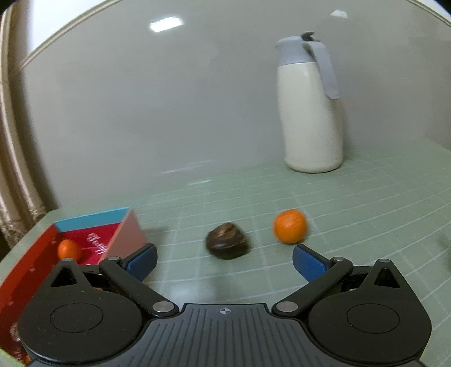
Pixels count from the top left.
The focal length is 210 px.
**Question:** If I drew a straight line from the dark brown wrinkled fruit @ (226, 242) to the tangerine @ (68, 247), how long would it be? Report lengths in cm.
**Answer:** That's roughly 23 cm.

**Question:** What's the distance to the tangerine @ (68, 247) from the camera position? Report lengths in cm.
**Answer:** I'd estimate 23 cm.

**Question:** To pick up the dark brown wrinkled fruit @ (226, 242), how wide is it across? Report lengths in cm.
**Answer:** About 4 cm.

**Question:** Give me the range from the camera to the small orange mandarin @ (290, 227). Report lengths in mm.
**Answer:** The small orange mandarin @ (290, 227) sits about 209 mm away.

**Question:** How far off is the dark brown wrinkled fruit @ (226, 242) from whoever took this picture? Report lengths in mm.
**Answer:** About 218 mm.

